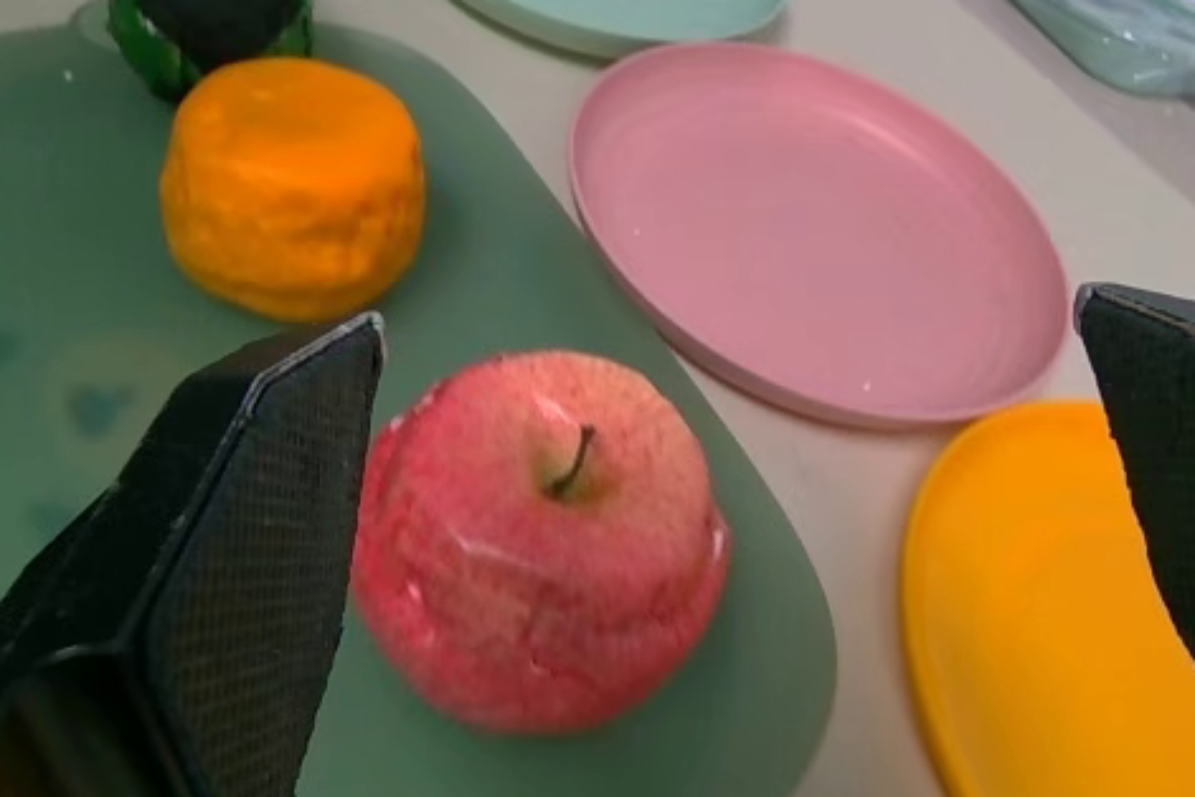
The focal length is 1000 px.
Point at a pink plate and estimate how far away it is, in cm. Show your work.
Position in the image: (805, 229)
Edges: (576, 119), (1055, 359)
Span in pixels = √((1055 - 576)² + (359 - 119)²) = 536 px
Actual span ≈ 19.8 cm
Distance = focal length × actual span / span in pixels = 1000 × 19.8 / 536 = 36.9 cm
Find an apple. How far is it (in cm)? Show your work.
Position in the image: (539, 562)
Edges: (388, 656), (689, 431)
Span in pixels = √((689 - 388)² + (656 - 431)²) = 376 px
Actual span ≈ 7.8 cm
Distance = focal length × actual span / span in pixels = 1000 × 7.8 / 376 = 20.7 cm
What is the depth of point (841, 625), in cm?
27.4
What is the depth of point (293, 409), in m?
0.078
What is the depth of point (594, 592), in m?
0.191
